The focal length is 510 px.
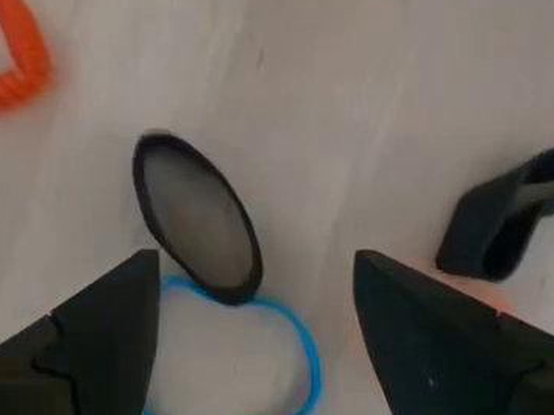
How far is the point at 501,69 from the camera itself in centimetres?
17.3

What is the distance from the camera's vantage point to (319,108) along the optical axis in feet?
0.533

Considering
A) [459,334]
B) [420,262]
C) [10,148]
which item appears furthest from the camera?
[420,262]

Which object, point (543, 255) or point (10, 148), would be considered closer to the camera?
point (10, 148)

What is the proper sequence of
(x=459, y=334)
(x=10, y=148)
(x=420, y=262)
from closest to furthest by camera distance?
(x=459, y=334) < (x=10, y=148) < (x=420, y=262)

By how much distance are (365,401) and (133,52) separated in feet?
0.431

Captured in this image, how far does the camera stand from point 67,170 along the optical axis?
14.9 cm

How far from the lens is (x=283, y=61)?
0.160 meters

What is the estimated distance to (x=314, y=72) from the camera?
0.531 ft

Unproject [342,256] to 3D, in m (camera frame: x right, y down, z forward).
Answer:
(0.020, 0.015, 0.164)

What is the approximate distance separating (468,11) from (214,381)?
144 mm

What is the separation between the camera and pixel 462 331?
7.5 cm

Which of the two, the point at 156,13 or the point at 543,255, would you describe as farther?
the point at 543,255

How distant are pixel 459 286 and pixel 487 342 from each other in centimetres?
10.3

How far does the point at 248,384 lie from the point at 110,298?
94mm

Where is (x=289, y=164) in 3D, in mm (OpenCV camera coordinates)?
(4, -14, 161)

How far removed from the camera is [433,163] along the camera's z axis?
6.66 inches

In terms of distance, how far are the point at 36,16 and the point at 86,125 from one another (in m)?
0.037

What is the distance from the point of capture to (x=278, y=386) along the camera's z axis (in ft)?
0.527

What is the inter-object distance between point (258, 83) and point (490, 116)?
0.252 ft

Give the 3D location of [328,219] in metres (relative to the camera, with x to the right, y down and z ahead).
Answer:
(0.016, 0.004, 0.163)

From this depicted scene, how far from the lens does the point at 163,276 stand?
0.153 metres
